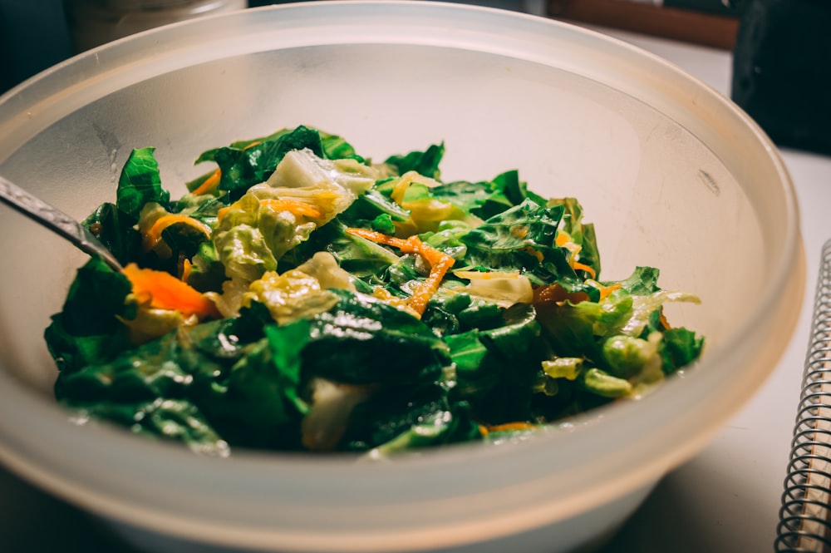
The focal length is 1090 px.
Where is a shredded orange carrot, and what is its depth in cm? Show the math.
Position in the image: (424, 252)
Edge pixels: (349, 228), (438, 285)
Size in the image = sqrt((438 - 349)^2 + (285 - 228)^2) = 106 px
True size ≈ 3.0 cm
Distance = focal length * true size / size in the image = 1090 * 3.0 / 106 = 30.8 cm
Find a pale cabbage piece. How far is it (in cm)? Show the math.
Position in the image: (317, 182)
Edge pixels: (248, 189), (373, 184)
Size in the image = sqrt((373 - 248)^2 + (189 - 184)^2) = 125 px
True size ≈ 3.6 cm
Distance = focal length * true size / size in the image = 1090 * 3.6 / 125 = 31.4 cm
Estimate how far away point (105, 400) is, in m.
0.254
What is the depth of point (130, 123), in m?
0.329
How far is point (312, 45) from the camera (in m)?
0.354
